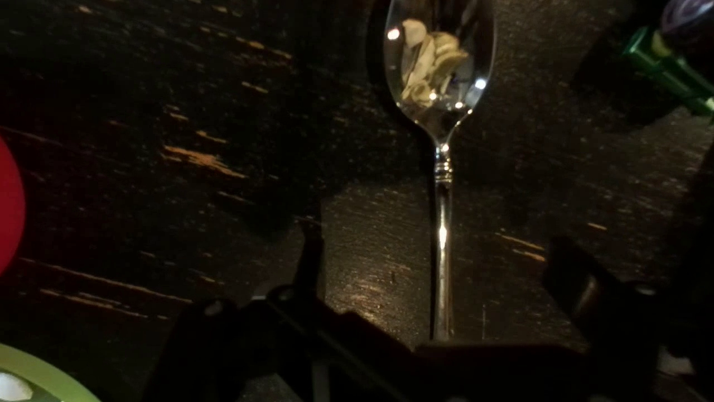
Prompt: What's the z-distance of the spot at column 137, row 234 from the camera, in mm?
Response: 175

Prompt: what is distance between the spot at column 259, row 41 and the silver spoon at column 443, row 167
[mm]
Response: 91

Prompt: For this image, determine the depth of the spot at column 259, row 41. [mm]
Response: 160

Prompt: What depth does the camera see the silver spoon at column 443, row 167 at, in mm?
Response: 175

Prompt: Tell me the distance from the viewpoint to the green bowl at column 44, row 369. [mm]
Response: 176

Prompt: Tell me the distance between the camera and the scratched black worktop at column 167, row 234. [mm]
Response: 176

